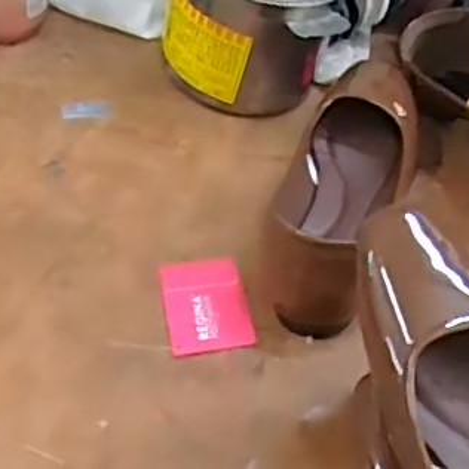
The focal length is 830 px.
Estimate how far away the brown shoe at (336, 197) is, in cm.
59.1
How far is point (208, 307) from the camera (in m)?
0.53
